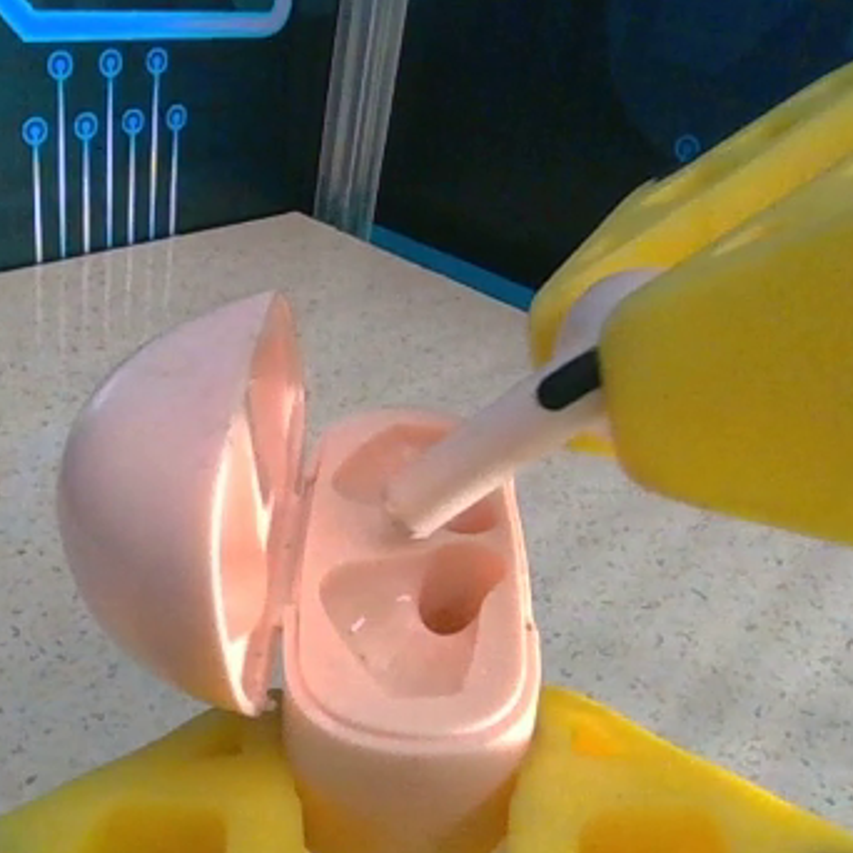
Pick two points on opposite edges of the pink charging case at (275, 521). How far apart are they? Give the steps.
Real size ≈ 4.4 cm
Edges: (127, 362), (512, 774)
Size in the image = √((512 − 127)² + (774 − 362)²) = 564 px
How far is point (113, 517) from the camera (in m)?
0.069
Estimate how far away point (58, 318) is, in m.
0.569
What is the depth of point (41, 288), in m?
0.603
